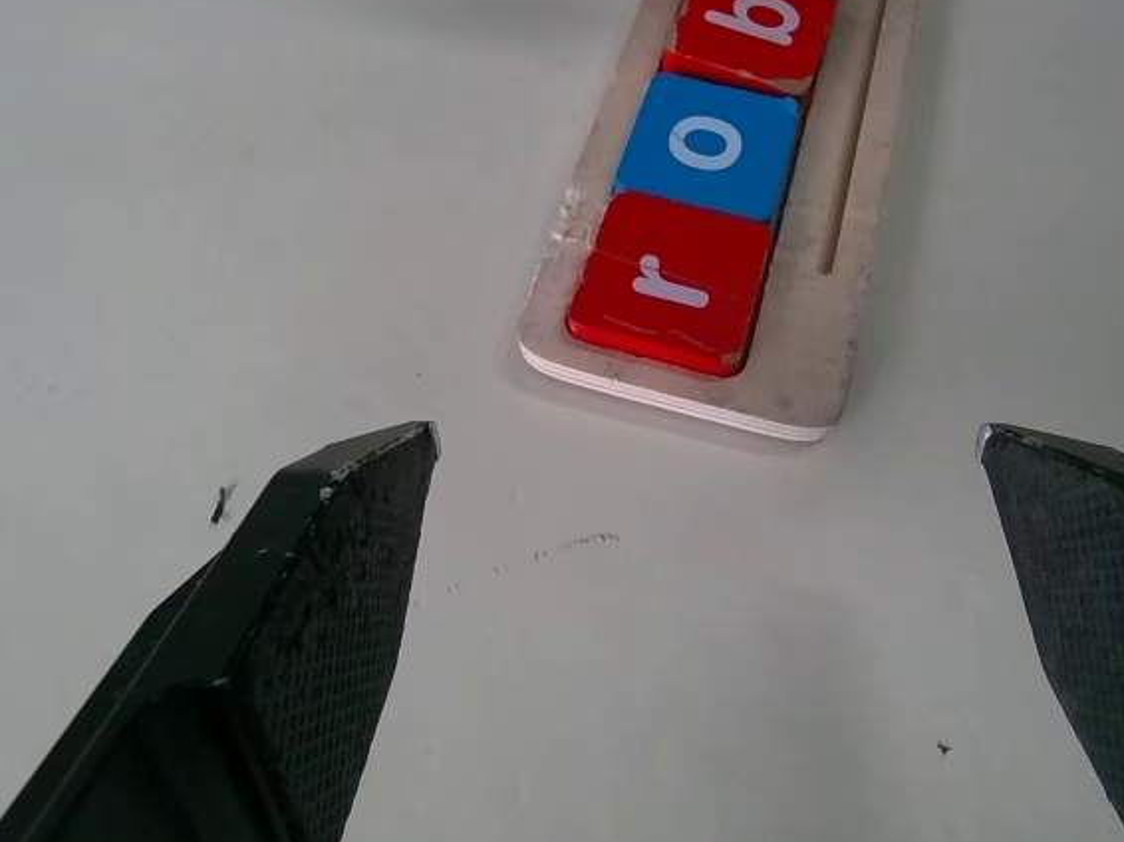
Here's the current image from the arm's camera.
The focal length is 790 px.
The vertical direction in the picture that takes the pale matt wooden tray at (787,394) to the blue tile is up.
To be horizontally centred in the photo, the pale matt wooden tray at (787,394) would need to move left.
